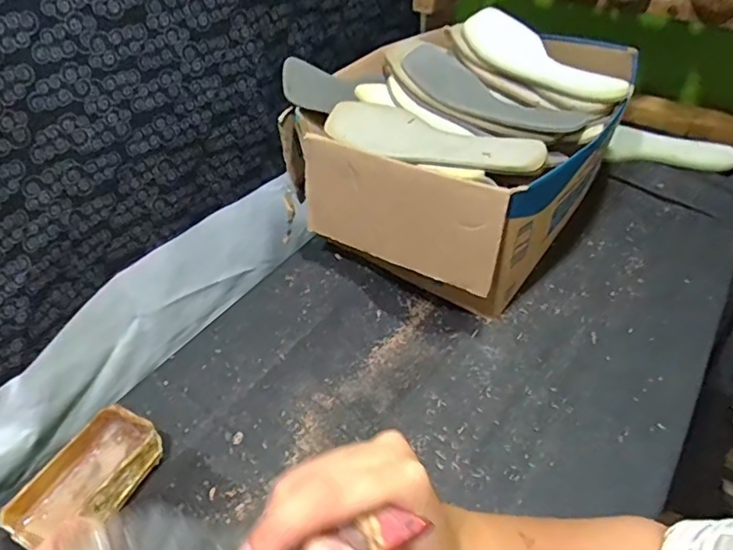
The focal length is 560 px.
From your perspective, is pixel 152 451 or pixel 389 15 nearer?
pixel 152 451

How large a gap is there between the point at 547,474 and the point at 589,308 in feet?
0.674

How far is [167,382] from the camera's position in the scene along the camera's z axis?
571 mm

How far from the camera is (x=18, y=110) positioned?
1.840 ft

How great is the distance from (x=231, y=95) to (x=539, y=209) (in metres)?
0.453

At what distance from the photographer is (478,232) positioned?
528mm

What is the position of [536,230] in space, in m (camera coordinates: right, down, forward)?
(0.170, -0.044, 0.570)

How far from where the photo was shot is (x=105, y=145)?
0.655m

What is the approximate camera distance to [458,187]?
0.513 metres

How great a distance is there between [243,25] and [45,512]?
59.8cm

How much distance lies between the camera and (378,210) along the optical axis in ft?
1.922

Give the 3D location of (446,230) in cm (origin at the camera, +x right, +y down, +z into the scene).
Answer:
(7.8, -4.3, 55.0)

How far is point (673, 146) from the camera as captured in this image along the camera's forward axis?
810mm

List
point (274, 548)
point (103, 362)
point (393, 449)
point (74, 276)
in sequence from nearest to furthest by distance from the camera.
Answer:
point (274, 548)
point (393, 449)
point (74, 276)
point (103, 362)

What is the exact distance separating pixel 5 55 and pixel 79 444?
0.379 meters

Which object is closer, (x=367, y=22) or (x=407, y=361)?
(x=407, y=361)

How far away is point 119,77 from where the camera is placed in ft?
2.073

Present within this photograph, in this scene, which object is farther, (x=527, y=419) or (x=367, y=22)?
(x=367, y=22)

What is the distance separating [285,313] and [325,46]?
0.479 metres

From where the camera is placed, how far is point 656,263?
2.172ft

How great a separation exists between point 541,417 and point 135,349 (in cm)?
59.9

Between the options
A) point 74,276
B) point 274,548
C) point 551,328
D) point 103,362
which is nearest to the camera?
point 274,548

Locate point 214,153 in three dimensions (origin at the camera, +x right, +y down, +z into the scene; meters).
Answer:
(-0.215, -0.171, 0.786)
